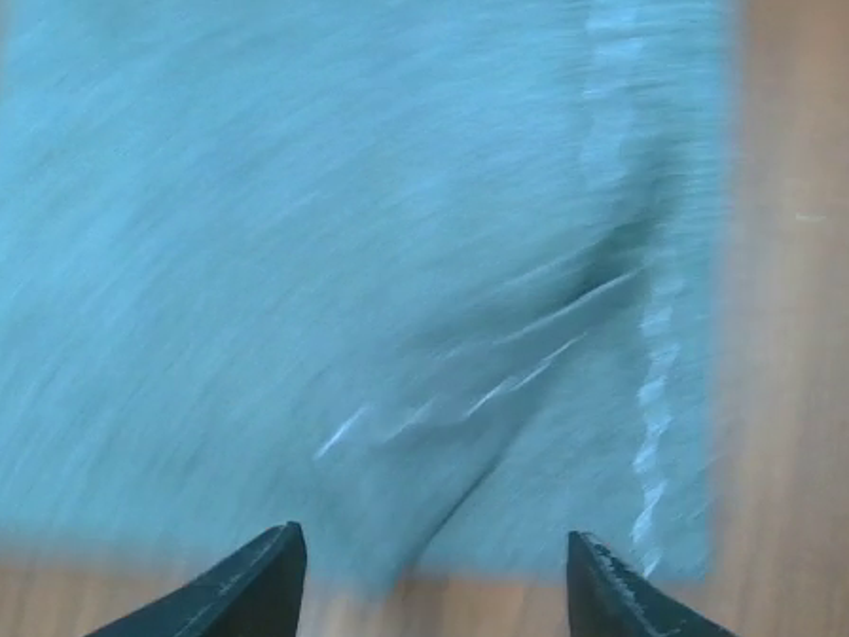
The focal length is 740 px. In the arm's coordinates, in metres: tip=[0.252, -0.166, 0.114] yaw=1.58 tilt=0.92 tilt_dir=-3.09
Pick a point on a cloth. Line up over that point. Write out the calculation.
Cloth: pixel (334, 249)
Going straight down, the gripper lands at: (462, 523)
Gap right in the image ~ -0.044 m
Gap up in the image ~ 0.094 m
Image right, in the arm's axes = (cos(yaw), sin(yaw)) = (cos(1.58), sin(1.58)) = (-0.009, 1.000)
Image up, in the arm's axes = (-sin(yaw), cos(yaw)) = (-1.000, -0.009)
Move = gap right * image right + gap up * image up = -0.044 * (-0.009, 1.000) + 0.094 * (-1.000, -0.009) = (-0.094, -0.045) m
Goal = tip + move = (0.252, -0.166) + (-0.094, -0.045) = (0.158, -0.211) m
Length of the move = sqrt((-0.094)**2 + (-0.045)**2) = 0.104 m
Lined up already (within 0.02 m)? 0.104 >= 0.02, so no
